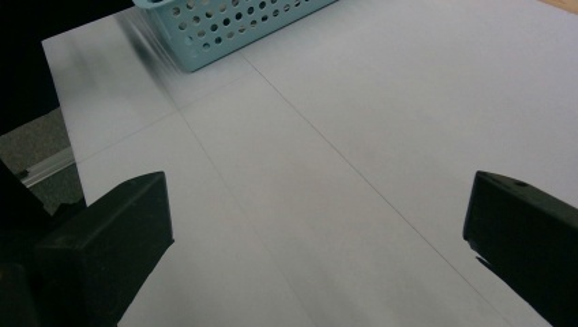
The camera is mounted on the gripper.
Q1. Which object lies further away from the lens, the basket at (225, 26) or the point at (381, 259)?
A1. basket at (225, 26)

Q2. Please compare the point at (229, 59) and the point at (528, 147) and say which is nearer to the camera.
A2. point at (528, 147)

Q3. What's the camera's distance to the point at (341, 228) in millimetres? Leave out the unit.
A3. 212

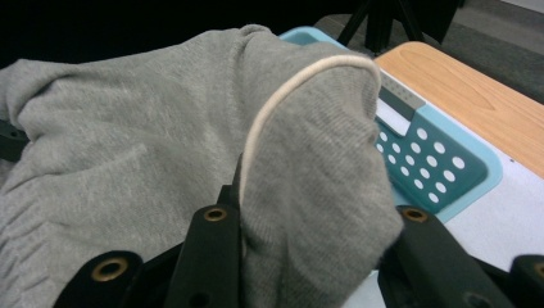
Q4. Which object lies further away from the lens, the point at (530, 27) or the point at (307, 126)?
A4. point at (530, 27)

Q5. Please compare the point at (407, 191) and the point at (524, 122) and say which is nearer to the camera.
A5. point at (407, 191)

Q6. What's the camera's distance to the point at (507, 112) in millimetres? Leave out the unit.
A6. 295

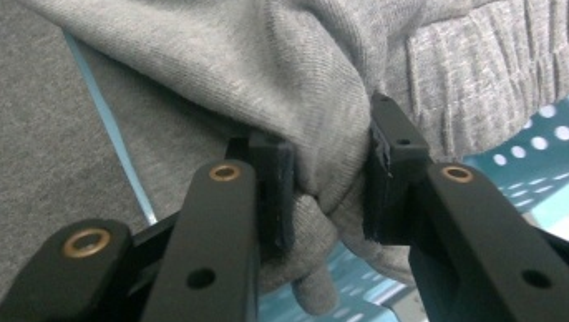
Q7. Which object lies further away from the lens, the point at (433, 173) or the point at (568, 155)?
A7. point at (568, 155)

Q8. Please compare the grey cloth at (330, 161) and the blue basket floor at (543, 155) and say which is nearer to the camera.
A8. grey cloth

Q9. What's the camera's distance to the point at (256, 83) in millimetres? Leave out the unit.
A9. 89

